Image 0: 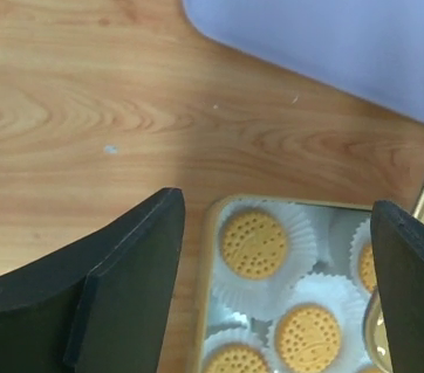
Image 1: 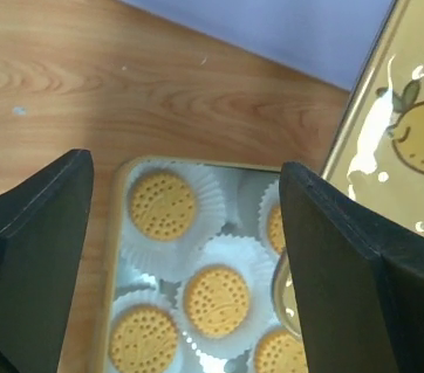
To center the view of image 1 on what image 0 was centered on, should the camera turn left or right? left
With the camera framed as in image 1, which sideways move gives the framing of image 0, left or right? left
